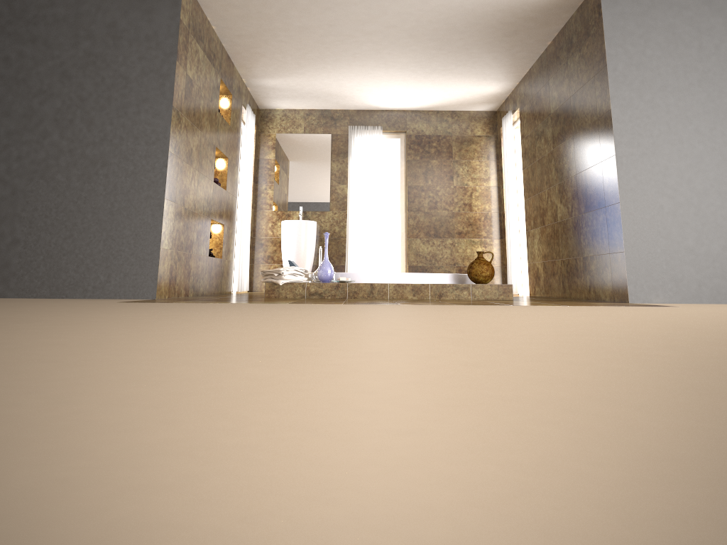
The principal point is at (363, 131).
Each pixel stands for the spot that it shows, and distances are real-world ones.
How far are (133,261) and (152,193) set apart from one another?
50 centimetres

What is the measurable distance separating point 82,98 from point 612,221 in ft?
13.5

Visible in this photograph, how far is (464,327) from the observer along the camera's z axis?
176cm

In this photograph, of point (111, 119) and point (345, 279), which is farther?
point (345, 279)

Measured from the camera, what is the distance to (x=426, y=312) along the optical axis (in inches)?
105

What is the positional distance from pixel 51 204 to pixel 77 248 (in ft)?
1.28

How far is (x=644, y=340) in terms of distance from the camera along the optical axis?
4.51ft

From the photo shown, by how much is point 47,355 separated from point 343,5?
183 inches

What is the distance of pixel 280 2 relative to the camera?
536cm

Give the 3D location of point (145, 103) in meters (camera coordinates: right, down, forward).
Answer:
(-1.66, -0.21, 4.67)

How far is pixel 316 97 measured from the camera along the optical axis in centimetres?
810

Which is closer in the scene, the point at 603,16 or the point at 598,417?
the point at 598,417

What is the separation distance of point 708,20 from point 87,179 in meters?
4.94

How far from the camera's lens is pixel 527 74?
7064mm

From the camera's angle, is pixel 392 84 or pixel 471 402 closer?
pixel 471 402

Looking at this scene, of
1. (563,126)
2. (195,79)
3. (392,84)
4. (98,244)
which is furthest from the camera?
(392,84)

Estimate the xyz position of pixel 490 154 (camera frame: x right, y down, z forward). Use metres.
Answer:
(1.75, 0.32, 8.49)

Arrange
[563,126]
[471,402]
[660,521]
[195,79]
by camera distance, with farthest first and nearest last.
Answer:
[563,126], [195,79], [471,402], [660,521]

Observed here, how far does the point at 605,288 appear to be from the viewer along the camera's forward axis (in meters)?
4.75

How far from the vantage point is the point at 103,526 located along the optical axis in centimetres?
31

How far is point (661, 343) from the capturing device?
1326mm

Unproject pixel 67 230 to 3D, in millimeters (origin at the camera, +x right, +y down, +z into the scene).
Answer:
(-2142, 715, 4435)

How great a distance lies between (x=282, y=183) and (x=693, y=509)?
8154 mm
